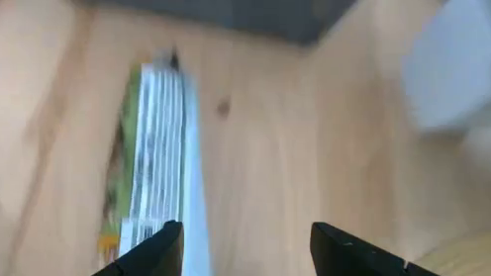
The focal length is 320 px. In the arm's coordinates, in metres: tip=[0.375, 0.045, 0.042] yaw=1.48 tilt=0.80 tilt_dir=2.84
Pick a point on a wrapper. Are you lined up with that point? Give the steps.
Wrapper: at (151, 158)
Where the gripper would land if lowered straight down: (220, 258)
Error right in the picture ≈ -0.035 m
Error up in the picture ≈ 0.039 m
Picture right, in the arm's axes = (cos(yaw), sin(yaw)) = (cos(1.48), sin(1.48)) = (0.091, 0.996)
Picture up, in the arm's axes = (-sin(yaw), cos(yaw)) = (-0.996, 0.091)
Move = error right × picture right + error up × picture up = -0.035 × (0.091, 0.996) + 0.039 × (-0.996, 0.091) = (-0.042, -0.031) m
Goal = tip + move = (0.375, 0.045) + (-0.042, -0.031) = (0.333, 0.014) m
Length of the move = √((-0.042)² + (-0.031)²) = 0.052 m
Lined up (within 0.02 m)? 0.052 ≥ 0.02, so no
